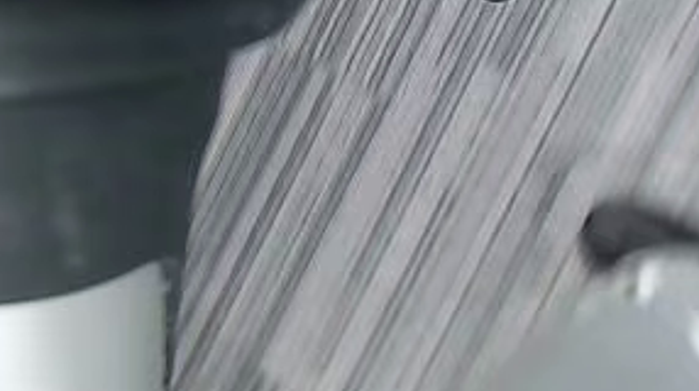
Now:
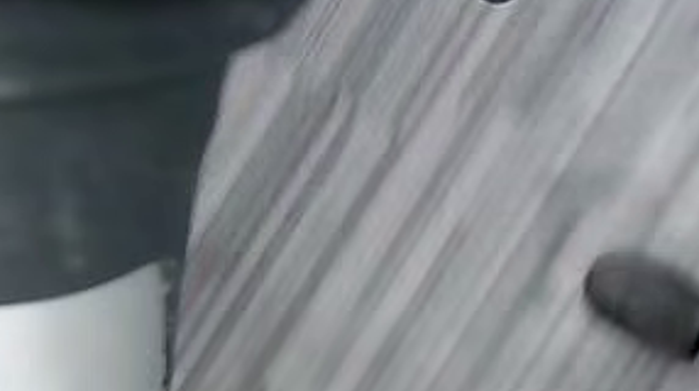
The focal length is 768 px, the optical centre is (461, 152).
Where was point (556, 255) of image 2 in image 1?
[545, 213]
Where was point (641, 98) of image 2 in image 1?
[620, 45]
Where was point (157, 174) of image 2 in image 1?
on the gripper
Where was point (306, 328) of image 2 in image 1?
[297, 310]
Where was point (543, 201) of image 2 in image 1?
[528, 159]
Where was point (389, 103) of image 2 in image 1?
[361, 72]
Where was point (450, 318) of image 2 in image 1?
[444, 287]
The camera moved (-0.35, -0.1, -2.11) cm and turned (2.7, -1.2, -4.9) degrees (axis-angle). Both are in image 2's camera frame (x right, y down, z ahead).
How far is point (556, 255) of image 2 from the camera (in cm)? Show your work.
In image 1: (545, 213)
Lens distortion: small
Without the rotation = (545, 213) rotated by (-2.7, 1.2, 4.9) degrees = (555, 257)
Disparity in y = 257 − 255 = 2 px, too small to triangulate
Depth ≈ 64.1 cm
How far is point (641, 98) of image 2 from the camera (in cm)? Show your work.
In image 1: (620, 45)
Lens distortion: small
Without the rotation = (620, 45) rotated by (-2.7, 1.2, 4.9) degrees = (643, 96)
Disparity in x = 643 − 641 = 2 px, too small to triangulate
Depth ≈ 63.7 cm
